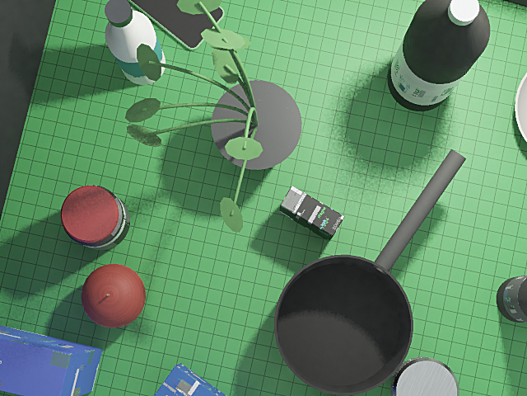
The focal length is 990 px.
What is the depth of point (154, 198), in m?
1.32
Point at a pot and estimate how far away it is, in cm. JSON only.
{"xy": [354, 308], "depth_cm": 129.9}
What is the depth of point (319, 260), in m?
1.22
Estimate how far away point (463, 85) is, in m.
1.34
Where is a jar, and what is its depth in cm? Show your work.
Location: (95, 217)
Edge pixels: (81, 244), (109, 190)
Size in the image = √((109 - 81)² + (244 - 190)²) = 61 px
Actual size ≈ 7.5 cm
Distance from the camera = focal length · actual size / size in the image = 990 · 7.5 / 61 = 121.7 cm
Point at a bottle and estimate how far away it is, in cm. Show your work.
Location: (129, 38)
Edge pixels: (110, 49), (154, 32)
Size in the image = √((154 - 110)² + (49 - 32)²) = 47 px
Actual size ≈ 5.7 cm
Distance from the camera = focal length · actual size / size in the image = 990 · 5.7 / 47 = 120.1 cm
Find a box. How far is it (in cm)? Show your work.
Location: (310, 213)
Edge pixels: (284, 198), (336, 228)
Size in the image = √((336 - 284)² + (228 - 198)²) = 60 px
Actual size ≈ 7.6 cm
Distance from the camera = focal length · actual size / size in the image = 990 · 7.6 / 60 = 125.4 cm
